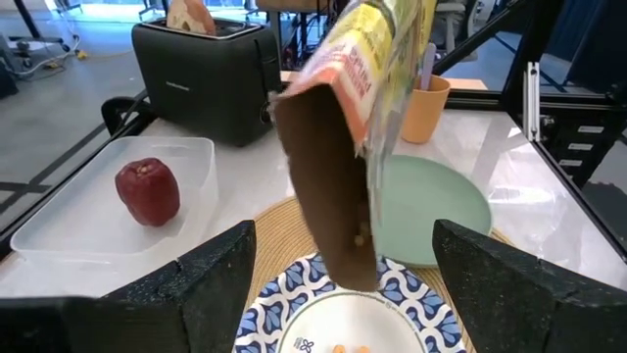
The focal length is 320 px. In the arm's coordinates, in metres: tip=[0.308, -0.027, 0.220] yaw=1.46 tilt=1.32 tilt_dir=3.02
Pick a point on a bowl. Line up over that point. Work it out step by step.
Bowl: at (343, 324)
Spot straight below the gripper: below the image
Offset right in the image ≈ 0.019 m
Offset up in the image ≈ 0.092 m
Image right, in the arm's axes = (cos(yaw), sin(yaw)) = (cos(1.46), sin(1.46)) = (0.111, 0.994)
Image up, in the arm's axes = (-sin(yaw), cos(yaw)) = (-0.994, 0.111)
Move = offset right * image right + offset up * image up = 0.019 * (0.111, 0.994) + 0.092 * (-0.994, 0.111) = (-0.089, 0.029) m
Goal = tip + move = (0.308, -0.027) + (-0.089, 0.029) = (0.219, 0.002) m
Distance to move = sqrt((-0.089)^2 + 0.029^2) = 0.094 m
Lined up before the move (within 0.02 m)? 0.094 >= 0.02, so no
